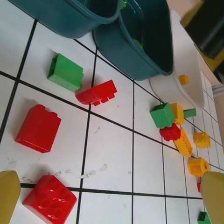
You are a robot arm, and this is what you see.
In the pointing direction, the distance still to close between the jaws and the red lego at <50, 198> is 4.7 cm.
Lining the jaws up with the red lego at <50, 198> requires a translation of 5.4 cm to the left and 7.3 cm down.
